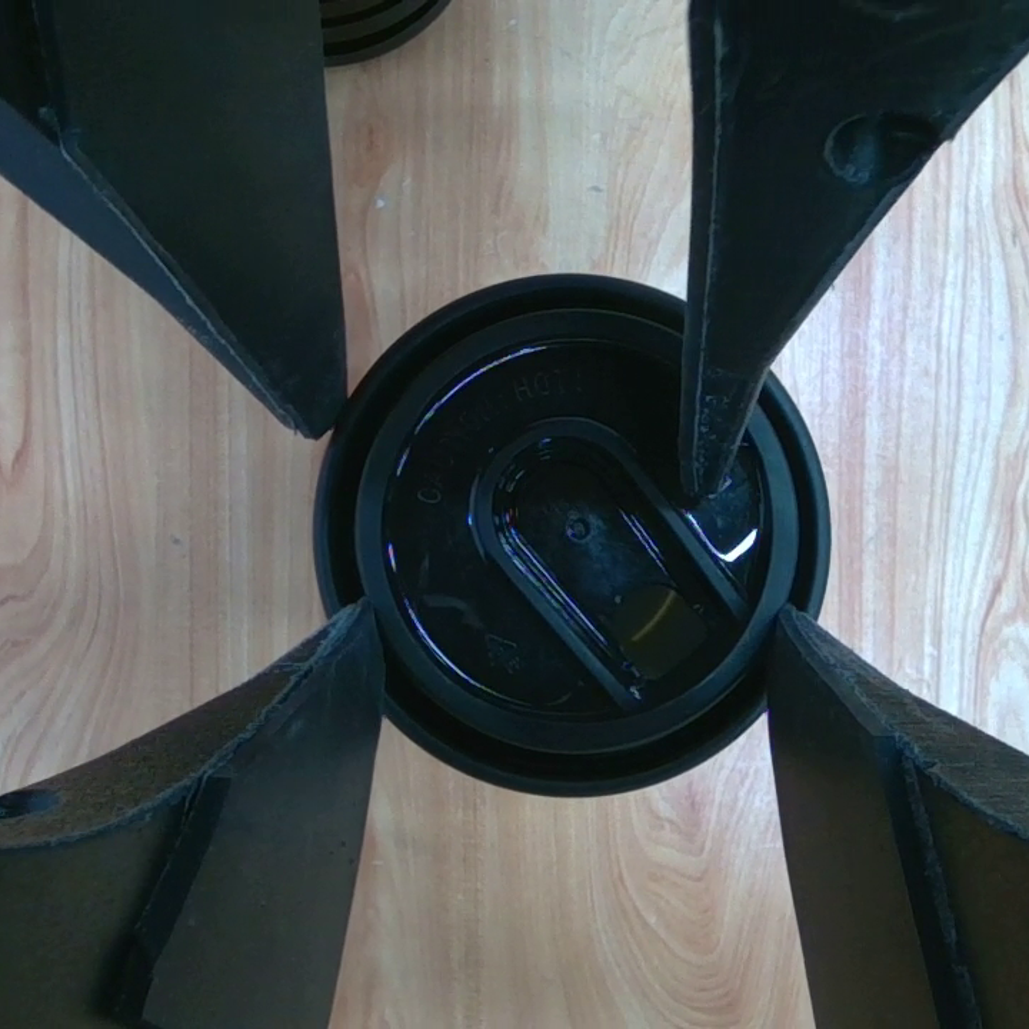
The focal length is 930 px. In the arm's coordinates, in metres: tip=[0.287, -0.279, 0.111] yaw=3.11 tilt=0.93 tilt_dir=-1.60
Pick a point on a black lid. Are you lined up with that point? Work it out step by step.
Black lid: pixel (578, 595)
Spot straight below the gripper: (577, 641)
Offset right in the picture ≈ 0.001 m
Offset up in the picture ≈ 0.007 m
Picture right, in the arm's axes = (cos(yaw), sin(yaw)) = (cos(3.11), sin(3.11)) = (-1.000, 0.032)
Picture up, in the arm's axes = (-sin(yaw), cos(yaw)) = (-0.032, -1.000)
Move = offset right * picture right + offset up * picture up = 0.001 * (-1.000, 0.032) + 0.007 * (-0.032, -1.000) = (-0.001, -0.007) m
Goal = tip + move = (0.287, -0.279) + (-0.001, -0.007) = (0.286, -0.286) m
Distance to move = sqrt((-0.001)^2 + (-0.007)^2) = 0.007 m
Lined up (within 0.02 m)? 0.007 < 0.02, so yes
